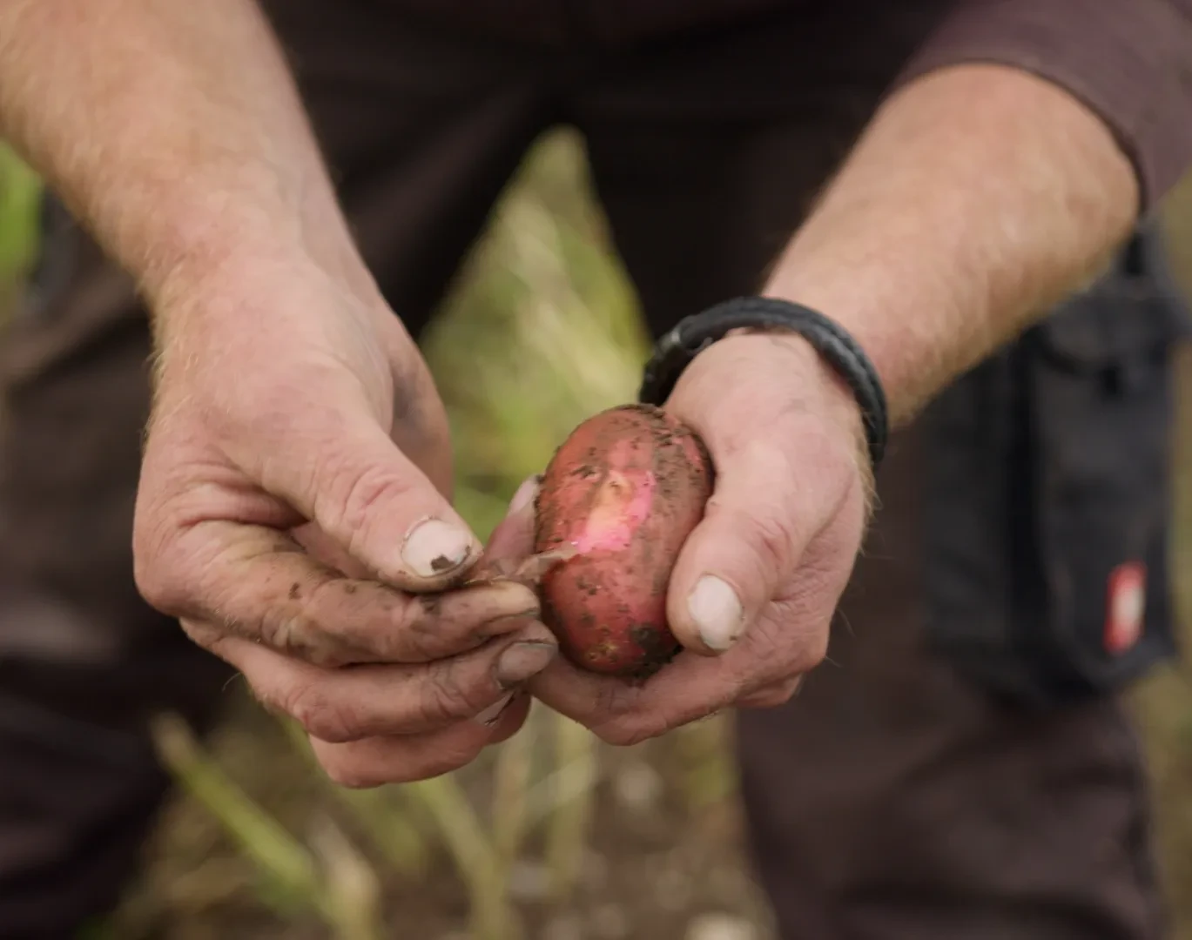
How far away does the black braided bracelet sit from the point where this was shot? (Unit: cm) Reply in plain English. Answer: Depth: 54.3 cm.
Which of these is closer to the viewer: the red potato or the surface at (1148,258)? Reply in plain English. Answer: The red potato is nearer the lens.
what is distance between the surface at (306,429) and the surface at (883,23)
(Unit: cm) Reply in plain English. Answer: Around 30.6 cm, point to point.
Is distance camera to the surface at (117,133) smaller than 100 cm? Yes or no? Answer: yes
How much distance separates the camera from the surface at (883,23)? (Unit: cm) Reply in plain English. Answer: 69.2 cm from the camera.
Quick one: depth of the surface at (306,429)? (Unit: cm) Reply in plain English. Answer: Close to 49.3 cm.
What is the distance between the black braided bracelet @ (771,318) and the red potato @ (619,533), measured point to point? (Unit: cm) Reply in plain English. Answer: Around 7.8 cm, point to point.
